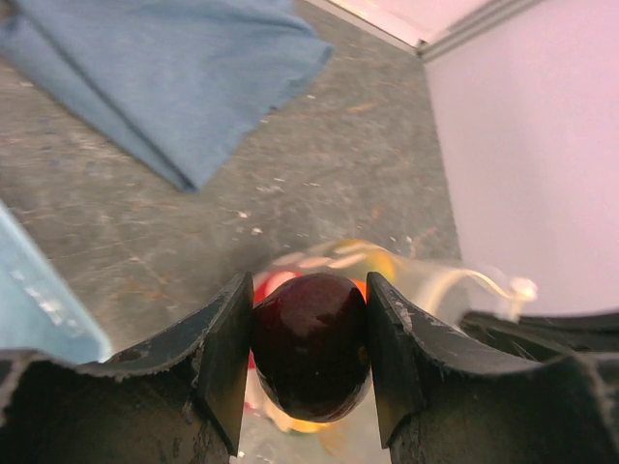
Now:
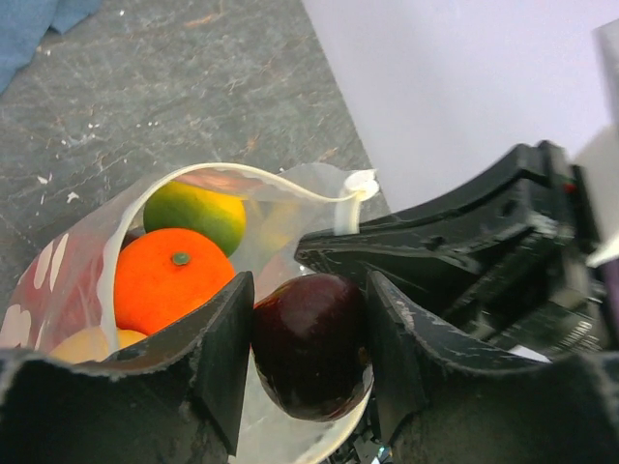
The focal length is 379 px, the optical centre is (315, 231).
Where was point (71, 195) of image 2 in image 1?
[255, 229]
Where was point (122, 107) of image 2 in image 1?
[298, 168]
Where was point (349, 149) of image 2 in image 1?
[445, 231]
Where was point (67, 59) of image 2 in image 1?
[273, 128]
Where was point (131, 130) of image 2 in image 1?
[300, 187]
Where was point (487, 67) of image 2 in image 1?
[590, 192]
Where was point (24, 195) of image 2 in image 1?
[230, 223]
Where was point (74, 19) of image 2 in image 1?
[285, 100]
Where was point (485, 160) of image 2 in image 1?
[570, 272]
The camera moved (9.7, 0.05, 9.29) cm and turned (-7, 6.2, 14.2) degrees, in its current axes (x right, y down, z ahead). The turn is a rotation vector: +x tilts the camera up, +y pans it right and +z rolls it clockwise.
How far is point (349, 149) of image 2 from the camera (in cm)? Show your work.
Same point in image 1: (445, 231)
Lens distortion: small
Without the rotation = (445, 231) rotated by (7, -6.2, -14.2) degrees = (393, 159)
Parallax in x = 393 - 349 = 44 px
Pixels from centre = 393 - 315 = 78 px
Depth = (focal length × move right - pixels from centre × move ahead) / parallax = (379 × 9.7 - 78 × 9.29) / 44 = (3676.3 - 724.62) / 44 = 2951.68 / 44 = 67.1 cm
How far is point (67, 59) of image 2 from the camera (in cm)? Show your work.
Same point in image 1: (273, 128)
Lens distortion: small
Without the rotation = (273, 128) rotated by (7, -6.2, -14.2) degrees = (197, 94)
Parallax in x = 197 - 67 = 130 px
Pixels from centre = 197 - 315 = -118 px
Depth = (focal length × move right - pixels from centre × move ahead) / parallax = (379 × 9.7 - (-118) × 9.29) / 130 = (3676.3 - (-1096.22)) / 130 = 4772.52 / 130 = 36.7 cm
